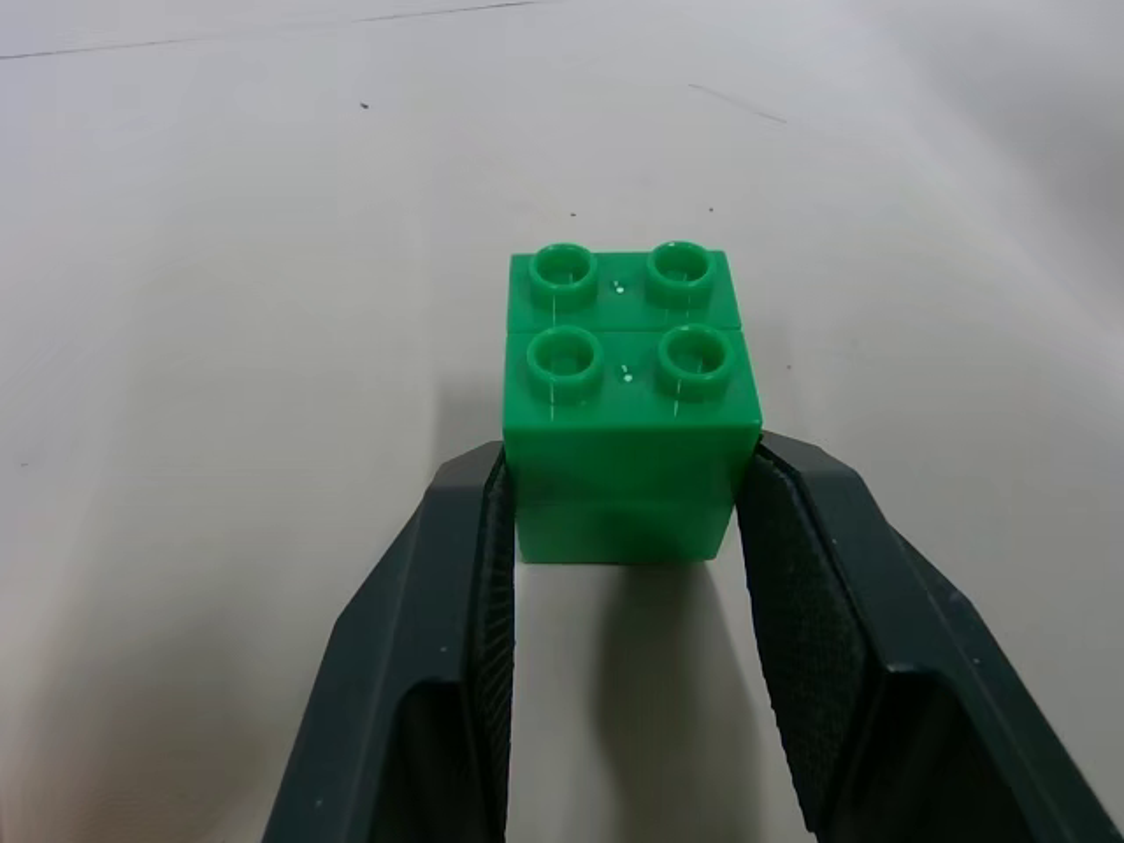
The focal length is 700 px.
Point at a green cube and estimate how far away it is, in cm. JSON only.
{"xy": [629, 394], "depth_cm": 8.8}
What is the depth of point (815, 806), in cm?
7.2
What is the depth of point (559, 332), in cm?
8.9
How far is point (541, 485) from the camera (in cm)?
9.6
